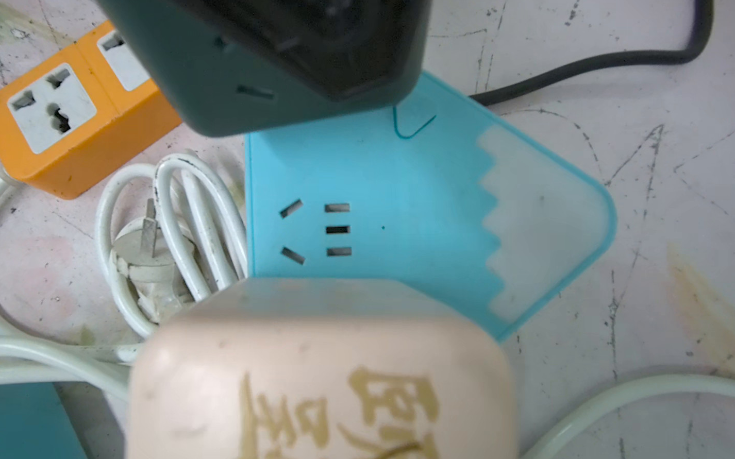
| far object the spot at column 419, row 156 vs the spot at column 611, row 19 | the spot at column 611, row 19 |
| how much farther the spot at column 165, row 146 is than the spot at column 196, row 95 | 11 cm |
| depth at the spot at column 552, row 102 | 21 cm |
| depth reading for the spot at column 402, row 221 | 11 cm |
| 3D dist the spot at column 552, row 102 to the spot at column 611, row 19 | 7 cm |
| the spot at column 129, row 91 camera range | 15 cm |
